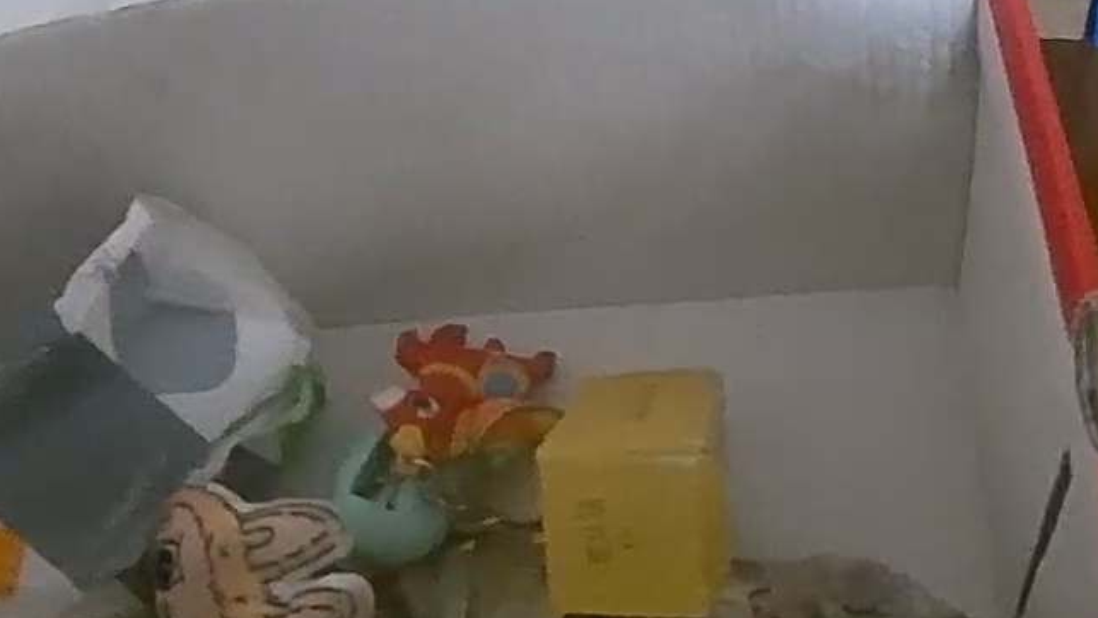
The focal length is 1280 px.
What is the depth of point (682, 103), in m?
0.276
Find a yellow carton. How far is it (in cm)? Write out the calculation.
Location: (632, 461)
Edge pixels: (542, 502), (724, 492)
Apparent size = sqrt((724 - 542)^2 + (502 - 492)^2) = 182 px
Physical size: about 3.2 cm
Depth = focal length * physical size / apparent size = 1280 * 3.2 / 182 = 22.5 cm
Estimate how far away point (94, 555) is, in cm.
26.6
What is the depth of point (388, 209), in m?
0.303
